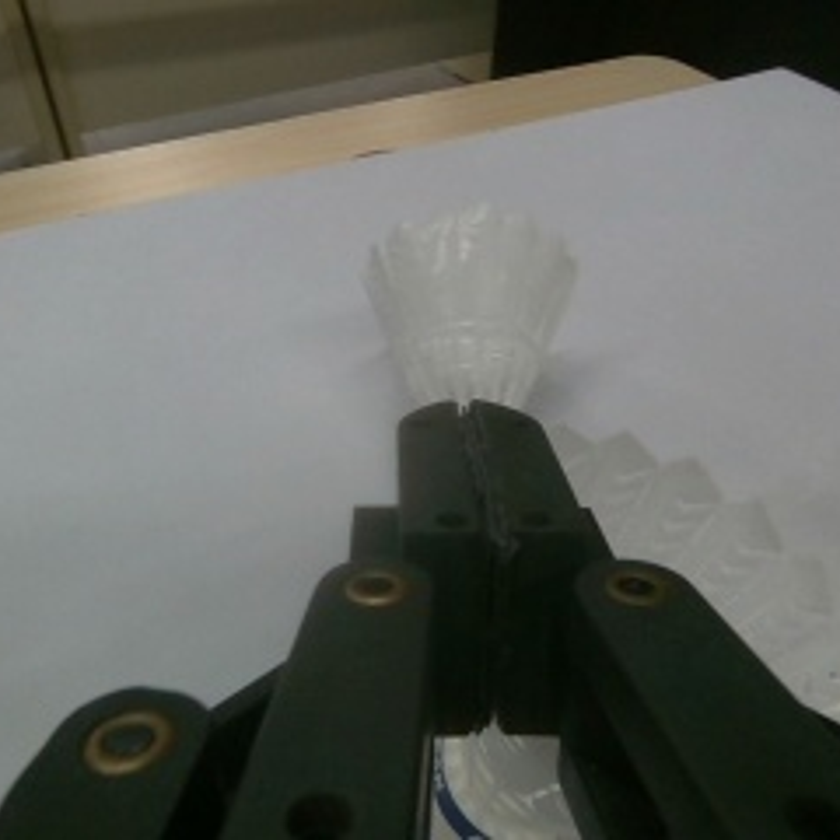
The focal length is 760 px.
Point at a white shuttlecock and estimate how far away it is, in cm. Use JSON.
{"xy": [467, 281], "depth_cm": 20.9}
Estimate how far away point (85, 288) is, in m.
0.277
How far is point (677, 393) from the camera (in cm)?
24.2
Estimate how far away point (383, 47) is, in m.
1.520
